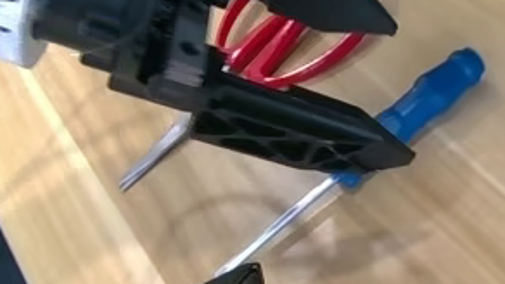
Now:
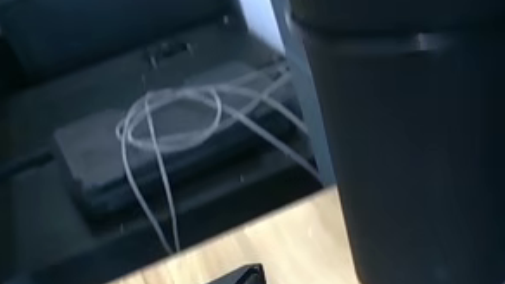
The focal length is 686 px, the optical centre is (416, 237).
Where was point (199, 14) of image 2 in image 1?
out of view
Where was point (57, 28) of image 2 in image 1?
out of view
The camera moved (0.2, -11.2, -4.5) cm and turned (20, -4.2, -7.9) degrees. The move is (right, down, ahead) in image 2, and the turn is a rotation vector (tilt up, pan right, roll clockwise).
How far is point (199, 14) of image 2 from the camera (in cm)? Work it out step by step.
In image 1: out of view, so can't triangulate
Depth by eye ≈ 152.3 cm
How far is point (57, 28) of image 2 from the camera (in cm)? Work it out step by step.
In image 1: out of view, so can't triangulate
Depth by eye ≈ 145.1 cm
